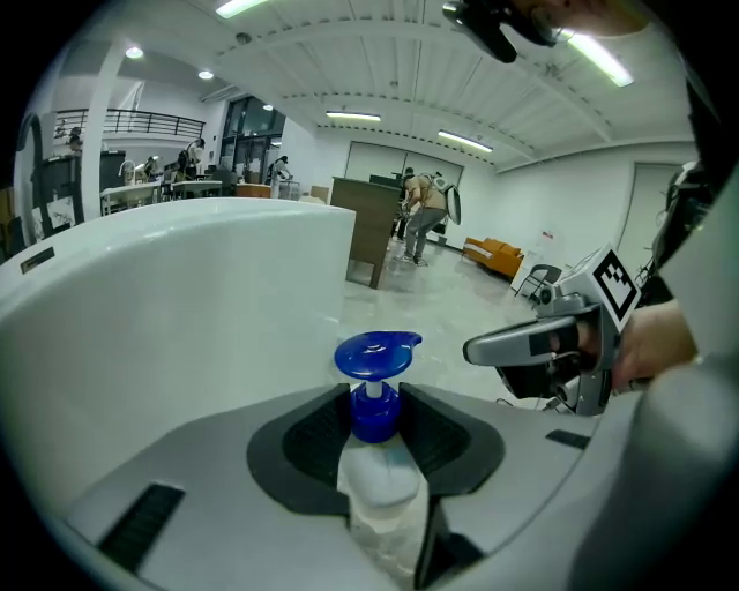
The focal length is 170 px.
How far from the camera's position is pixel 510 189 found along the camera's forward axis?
3466 mm

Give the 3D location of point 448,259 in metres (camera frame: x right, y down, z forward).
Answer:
(1.606, -0.877, 3.590)

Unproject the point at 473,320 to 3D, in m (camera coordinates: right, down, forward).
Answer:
(0.806, 0.171, 1.306)

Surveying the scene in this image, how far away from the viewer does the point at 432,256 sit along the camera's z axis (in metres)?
3.299

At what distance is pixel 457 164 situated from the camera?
4.138 meters

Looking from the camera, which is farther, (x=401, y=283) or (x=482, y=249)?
(x=482, y=249)

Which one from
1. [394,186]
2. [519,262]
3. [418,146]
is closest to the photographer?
[394,186]

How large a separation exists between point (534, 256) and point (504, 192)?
290.3cm

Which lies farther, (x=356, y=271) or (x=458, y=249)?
(x=458, y=249)

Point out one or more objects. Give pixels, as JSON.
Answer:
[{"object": "blue cap", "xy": [377, 354]}]

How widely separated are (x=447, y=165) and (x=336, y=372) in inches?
237.69

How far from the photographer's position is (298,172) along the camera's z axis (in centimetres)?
462.3

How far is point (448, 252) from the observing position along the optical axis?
451.0 centimetres

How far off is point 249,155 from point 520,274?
358.52 inches

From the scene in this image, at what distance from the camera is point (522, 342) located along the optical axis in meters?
0.130

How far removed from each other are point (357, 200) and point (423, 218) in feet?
4.477

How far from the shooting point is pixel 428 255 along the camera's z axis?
335.0cm

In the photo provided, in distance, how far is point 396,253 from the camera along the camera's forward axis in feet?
9.202
